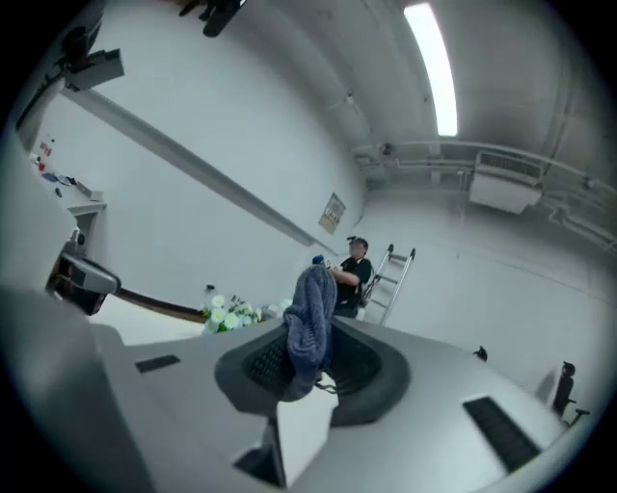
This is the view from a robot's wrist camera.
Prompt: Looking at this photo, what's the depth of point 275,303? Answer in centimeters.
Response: 208.8 centimeters

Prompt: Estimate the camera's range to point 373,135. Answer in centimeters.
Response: 190.0 centimeters

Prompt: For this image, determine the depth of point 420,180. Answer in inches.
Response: 88.0 inches

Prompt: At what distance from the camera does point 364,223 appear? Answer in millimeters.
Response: 2750 millimeters

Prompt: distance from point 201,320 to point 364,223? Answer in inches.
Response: 118.0 inches

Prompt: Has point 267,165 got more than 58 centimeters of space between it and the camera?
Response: yep

